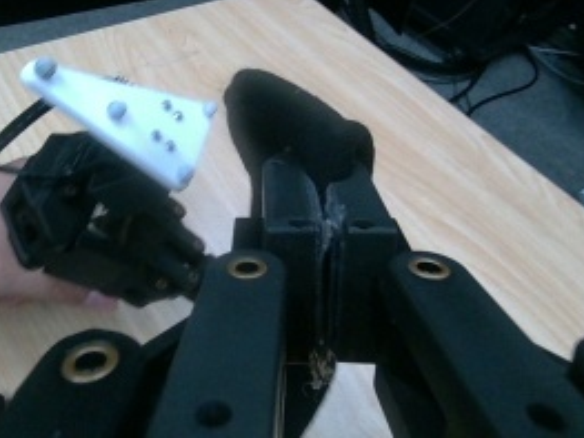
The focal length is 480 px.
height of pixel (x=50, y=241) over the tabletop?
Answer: 4.9 in
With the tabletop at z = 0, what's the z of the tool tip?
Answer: 8.4 in
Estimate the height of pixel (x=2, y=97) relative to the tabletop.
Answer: 0.0 in
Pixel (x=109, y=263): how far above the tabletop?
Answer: 4.2 in
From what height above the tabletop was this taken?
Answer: 11.8 in
